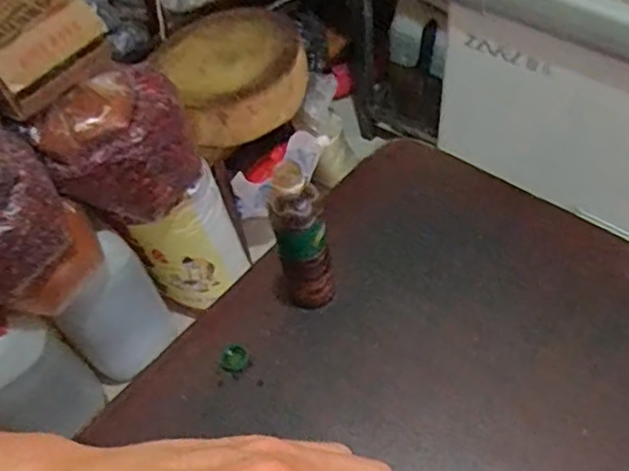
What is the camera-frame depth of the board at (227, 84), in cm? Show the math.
Opposite edges: (182, 105), (301, 37)
Physical span across the view ≈ 32.8 cm
Span in pixels = √((301 − 182)² + (105 − 37)²) = 137 px
Focal length ≈ 620 px
Depth = focal length × physical span / span in pixels = 620 × 32.8 / 137 = 148.4 cm
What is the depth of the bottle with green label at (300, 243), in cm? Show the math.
Opposite edges: (285, 160), (313, 309)
Physical span across the view ≈ 16.9 cm
Span in pixels = √((313 − 285)² + (309 − 160)²) = 152 px
Depth = focal length × physical span / span in pixels = 620 × 16.9 / 152 = 68.9 cm
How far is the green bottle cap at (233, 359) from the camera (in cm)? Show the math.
Opposite edges: (219, 360), (250, 360)
Physical span across the view ≈ 3.6 cm
Span in pixels = 250 − 219 = 31 px
Depth = focal length × physical span / span in pixels = 620 × 3.6 / 31 = 72.0 cm
